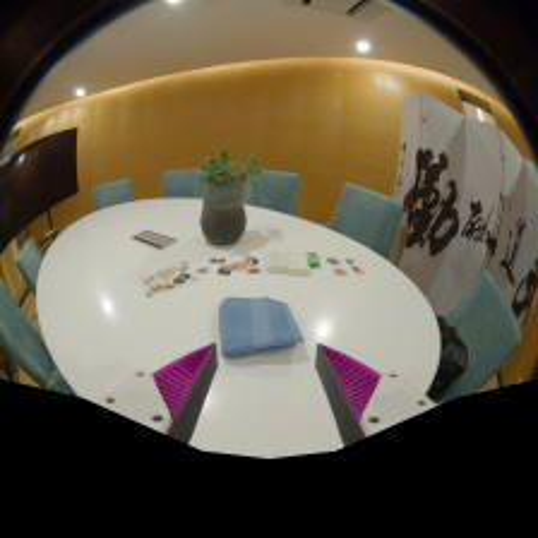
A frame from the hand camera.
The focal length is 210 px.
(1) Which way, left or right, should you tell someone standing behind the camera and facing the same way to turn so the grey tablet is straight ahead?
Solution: left
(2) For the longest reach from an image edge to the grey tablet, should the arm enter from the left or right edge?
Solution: right
